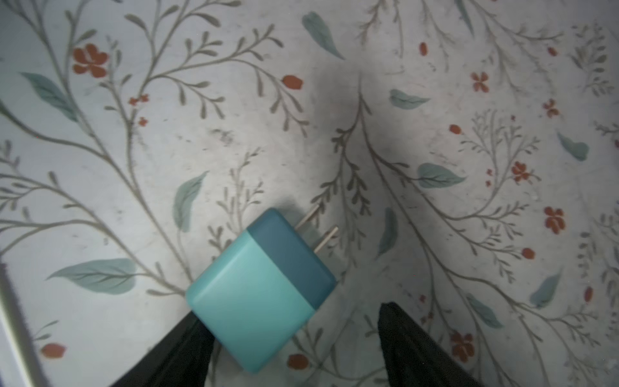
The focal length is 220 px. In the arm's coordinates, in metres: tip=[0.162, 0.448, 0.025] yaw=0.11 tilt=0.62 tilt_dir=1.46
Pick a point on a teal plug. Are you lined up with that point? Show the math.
Teal plug: at (261, 289)
Spot straight below the gripper: (304, 314)
Error right in the image ≈ -0.018 m
Error up in the image ≈ 0.015 m
Image right, in the arm's axes = (cos(yaw), sin(yaw)) = (cos(0.11), sin(0.11)) = (0.994, 0.110)
Image up, in the arm's axes = (-sin(yaw), cos(yaw)) = (-0.110, 0.994)
Move = error right × image right + error up × image up = -0.018 × (0.994, 0.110) + 0.015 × (-0.110, 0.994) = (-0.020, 0.013) m
Target = tip + move = (0.162, 0.448) + (-0.020, 0.013) = (0.142, 0.461) m
Distance to move = √((-0.020)² + 0.013²) = 0.024 m
Lined up (within 0.02 m)? 0.024 ≥ 0.02, so no
